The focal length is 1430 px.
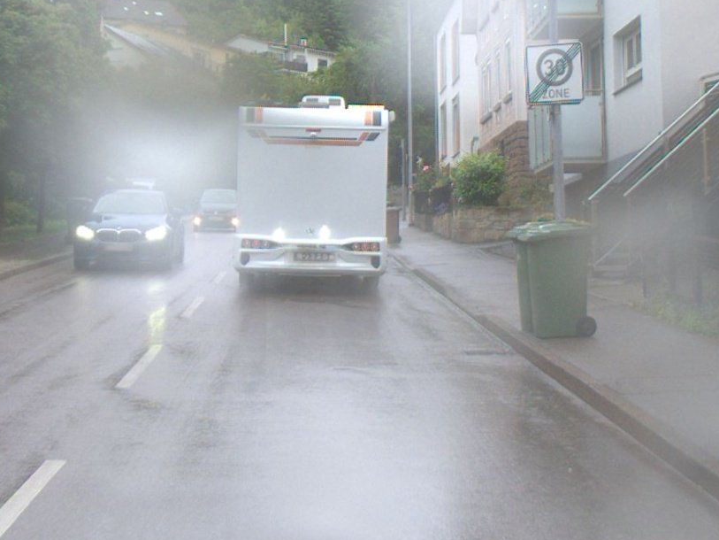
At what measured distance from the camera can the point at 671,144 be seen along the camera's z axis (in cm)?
2226

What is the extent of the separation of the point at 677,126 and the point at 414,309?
7.53 meters

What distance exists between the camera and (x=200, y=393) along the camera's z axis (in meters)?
10.6

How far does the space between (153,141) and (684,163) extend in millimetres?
36611

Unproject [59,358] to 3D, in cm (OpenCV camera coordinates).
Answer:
(-267, 75, 1276)

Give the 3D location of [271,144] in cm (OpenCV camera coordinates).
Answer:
(-127, -170, 2026)

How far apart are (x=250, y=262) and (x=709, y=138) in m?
6.85

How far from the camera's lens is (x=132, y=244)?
26.3 meters

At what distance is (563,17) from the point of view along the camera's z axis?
28.1 m

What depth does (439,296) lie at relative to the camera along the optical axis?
67.2 ft

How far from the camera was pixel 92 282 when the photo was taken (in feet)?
74.5

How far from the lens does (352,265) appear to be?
20.4m

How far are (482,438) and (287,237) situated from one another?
1170cm

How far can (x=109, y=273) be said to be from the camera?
25.4 meters

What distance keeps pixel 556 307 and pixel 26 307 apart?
755 cm

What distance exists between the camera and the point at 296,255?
2014cm

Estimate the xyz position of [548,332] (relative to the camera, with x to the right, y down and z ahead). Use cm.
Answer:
(184, 58, 1398)
